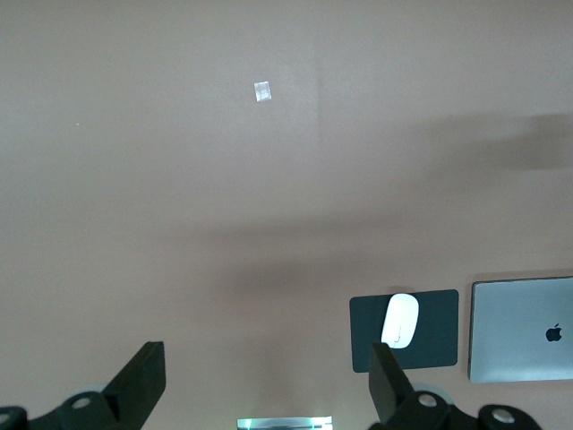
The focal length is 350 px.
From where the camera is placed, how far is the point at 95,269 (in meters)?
0.648

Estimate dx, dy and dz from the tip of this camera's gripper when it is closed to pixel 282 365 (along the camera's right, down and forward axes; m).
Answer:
(-0.003, 0.228, 0.523)

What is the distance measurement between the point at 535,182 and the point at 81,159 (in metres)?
0.803

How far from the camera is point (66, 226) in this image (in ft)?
2.069

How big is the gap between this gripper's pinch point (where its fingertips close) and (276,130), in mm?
479

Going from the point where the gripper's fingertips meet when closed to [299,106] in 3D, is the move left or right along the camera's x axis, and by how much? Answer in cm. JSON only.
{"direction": "right", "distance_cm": 2.8}

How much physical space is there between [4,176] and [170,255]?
0.322 metres

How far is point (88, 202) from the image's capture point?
0.621 meters

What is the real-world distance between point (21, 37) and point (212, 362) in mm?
659

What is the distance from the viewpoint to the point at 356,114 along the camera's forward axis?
1.924ft

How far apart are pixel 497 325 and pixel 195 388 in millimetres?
606

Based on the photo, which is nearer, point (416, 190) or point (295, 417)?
point (416, 190)

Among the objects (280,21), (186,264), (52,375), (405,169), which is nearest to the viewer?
(280,21)

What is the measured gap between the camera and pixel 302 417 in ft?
2.339

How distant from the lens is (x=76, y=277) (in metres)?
0.652

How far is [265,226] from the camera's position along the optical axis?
0.628 metres

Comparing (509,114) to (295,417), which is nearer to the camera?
(509,114)

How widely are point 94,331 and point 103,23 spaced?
1.827 ft

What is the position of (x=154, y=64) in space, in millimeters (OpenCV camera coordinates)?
(-224, -257, 571)

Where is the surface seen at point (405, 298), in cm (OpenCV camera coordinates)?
(21.4, 14.7, 63.8)

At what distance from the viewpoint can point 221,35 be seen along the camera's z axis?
1.842 feet

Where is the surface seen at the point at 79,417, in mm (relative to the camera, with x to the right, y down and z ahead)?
(-60, 57, 98)

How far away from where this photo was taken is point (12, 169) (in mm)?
610

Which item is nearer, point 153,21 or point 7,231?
point 153,21

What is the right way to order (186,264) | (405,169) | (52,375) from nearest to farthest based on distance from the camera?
(405,169) → (186,264) → (52,375)

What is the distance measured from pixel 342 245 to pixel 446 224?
19.1cm

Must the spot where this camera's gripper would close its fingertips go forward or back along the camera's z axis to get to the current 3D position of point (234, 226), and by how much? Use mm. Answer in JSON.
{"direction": "forward", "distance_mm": 464}
